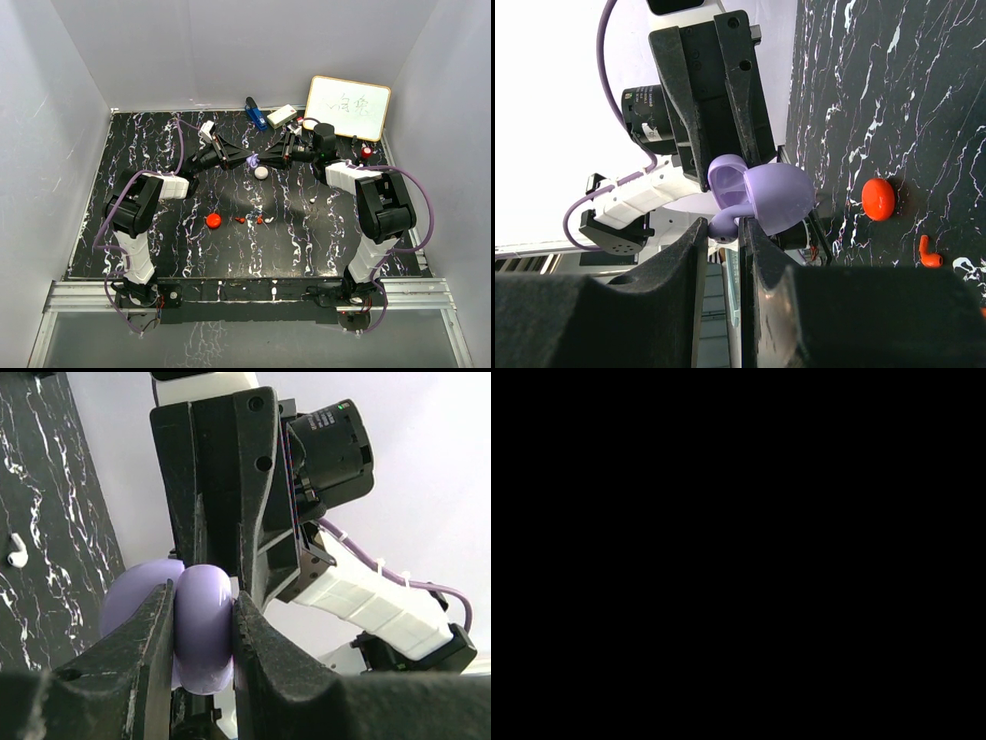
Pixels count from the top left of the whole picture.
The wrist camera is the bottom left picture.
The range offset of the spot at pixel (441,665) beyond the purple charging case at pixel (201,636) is 0.313 m.
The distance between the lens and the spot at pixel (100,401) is 0.620 m.
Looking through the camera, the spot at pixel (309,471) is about 0.299 m away.
